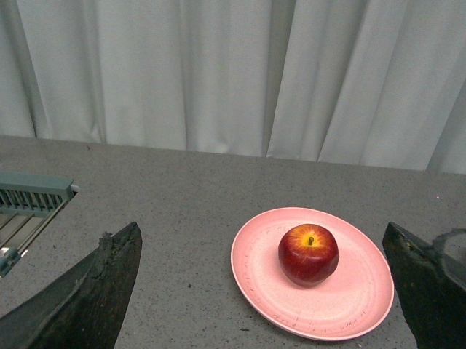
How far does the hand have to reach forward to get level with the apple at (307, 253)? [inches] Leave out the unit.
7.6
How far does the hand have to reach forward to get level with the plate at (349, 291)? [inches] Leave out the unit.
7.5
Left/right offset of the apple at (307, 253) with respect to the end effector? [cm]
right by 8.6
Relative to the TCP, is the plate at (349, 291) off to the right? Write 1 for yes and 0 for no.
1
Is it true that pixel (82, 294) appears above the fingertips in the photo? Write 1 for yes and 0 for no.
0
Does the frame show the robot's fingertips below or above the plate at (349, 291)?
above
